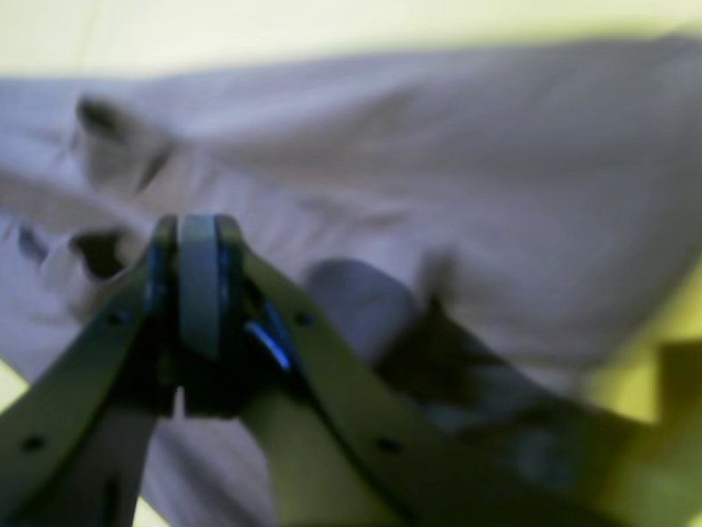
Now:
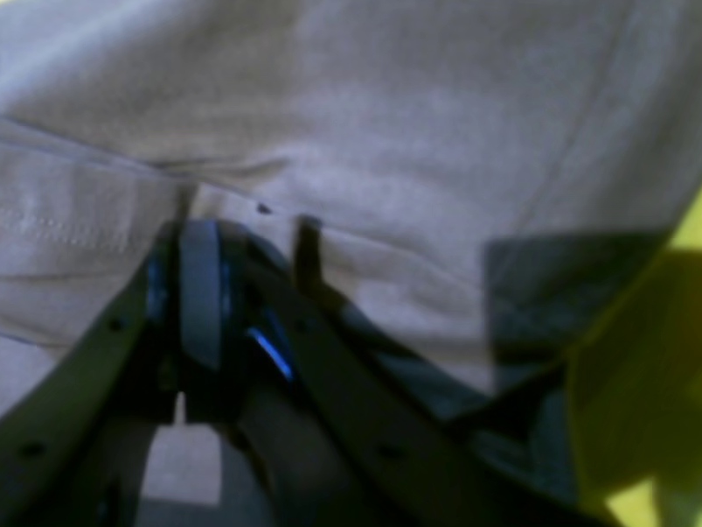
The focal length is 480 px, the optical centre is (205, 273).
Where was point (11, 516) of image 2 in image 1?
on the gripper
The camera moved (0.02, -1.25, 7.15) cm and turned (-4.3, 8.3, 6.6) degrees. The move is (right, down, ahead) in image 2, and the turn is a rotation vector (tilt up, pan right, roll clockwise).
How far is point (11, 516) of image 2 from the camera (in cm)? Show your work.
In image 1: it moves with the camera, so can't triangulate
Depth by eye ≈ 4.7 cm
